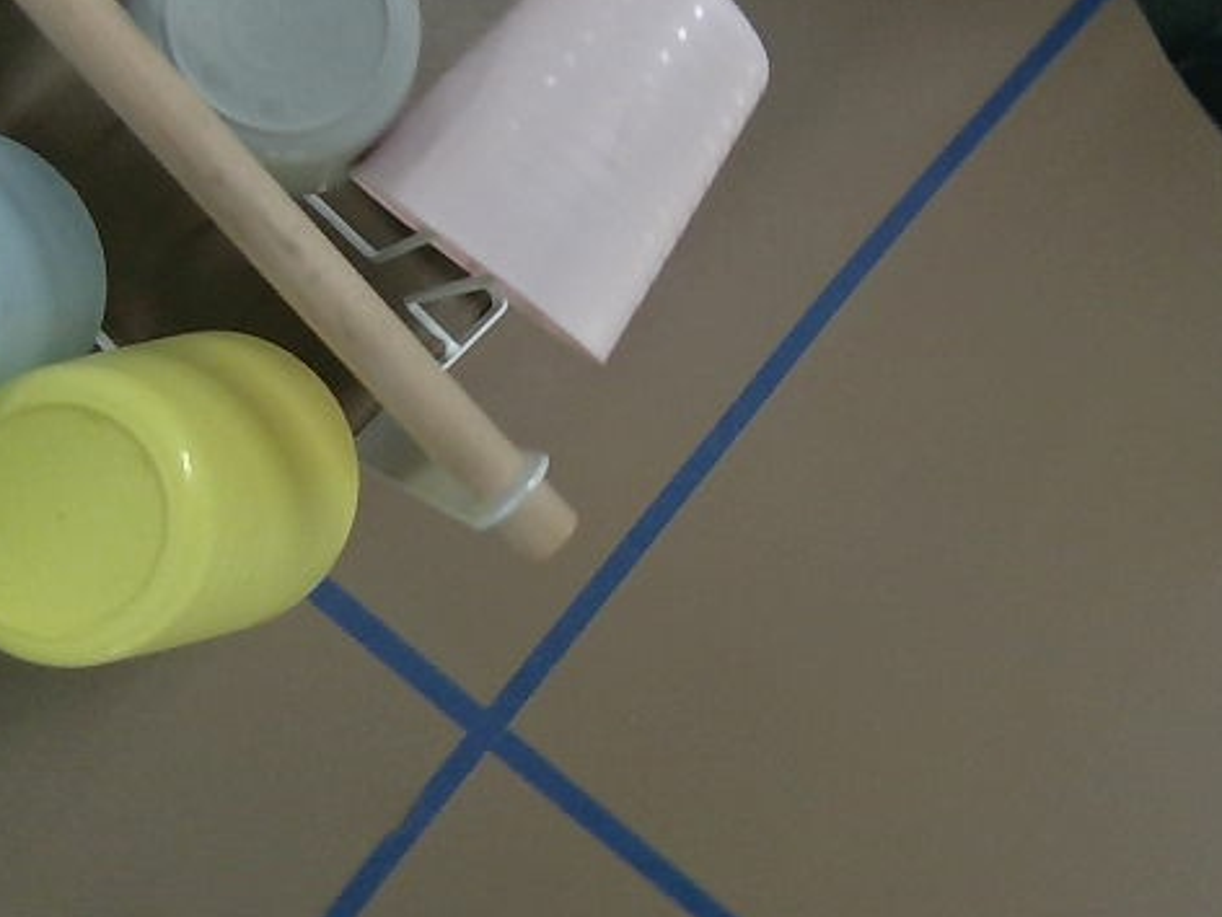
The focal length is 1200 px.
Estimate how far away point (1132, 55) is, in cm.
51.2
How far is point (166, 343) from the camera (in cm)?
27.1
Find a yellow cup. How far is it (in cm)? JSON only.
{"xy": [143, 498], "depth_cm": 22.2}
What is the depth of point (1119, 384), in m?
0.509
